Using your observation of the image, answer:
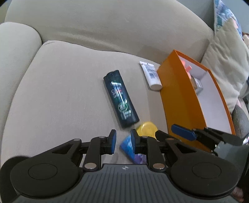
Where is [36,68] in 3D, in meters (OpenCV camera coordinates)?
(-0.215, -0.083, 0.206)

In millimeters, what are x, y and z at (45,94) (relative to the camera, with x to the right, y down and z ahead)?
(-163, -16, 189)

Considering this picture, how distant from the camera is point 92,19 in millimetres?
284

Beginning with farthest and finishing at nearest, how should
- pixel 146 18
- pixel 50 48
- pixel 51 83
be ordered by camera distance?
pixel 146 18 > pixel 50 48 > pixel 51 83

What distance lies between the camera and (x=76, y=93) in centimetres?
21.9

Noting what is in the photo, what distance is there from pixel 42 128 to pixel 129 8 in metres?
0.390

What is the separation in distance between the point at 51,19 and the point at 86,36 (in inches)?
5.98

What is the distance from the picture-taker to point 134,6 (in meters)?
0.272

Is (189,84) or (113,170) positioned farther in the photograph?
(189,84)

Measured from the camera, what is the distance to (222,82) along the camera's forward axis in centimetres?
38.0

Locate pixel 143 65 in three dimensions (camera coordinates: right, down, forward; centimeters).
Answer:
(4.7, -10.7, 32.1)

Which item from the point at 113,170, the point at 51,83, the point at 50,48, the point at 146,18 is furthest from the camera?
the point at 146,18

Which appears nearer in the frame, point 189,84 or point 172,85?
point 189,84

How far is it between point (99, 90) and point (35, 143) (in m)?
0.169

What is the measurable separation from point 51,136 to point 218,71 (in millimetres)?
588

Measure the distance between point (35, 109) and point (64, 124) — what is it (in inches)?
2.66

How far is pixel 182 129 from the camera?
0.502 feet

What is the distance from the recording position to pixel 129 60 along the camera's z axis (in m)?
0.329

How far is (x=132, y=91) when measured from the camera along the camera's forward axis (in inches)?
10.85

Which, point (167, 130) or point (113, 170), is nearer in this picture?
point (113, 170)

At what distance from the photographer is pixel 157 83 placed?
0.938ft

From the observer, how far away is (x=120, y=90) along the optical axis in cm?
21.5

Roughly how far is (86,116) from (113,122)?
0.053 meters
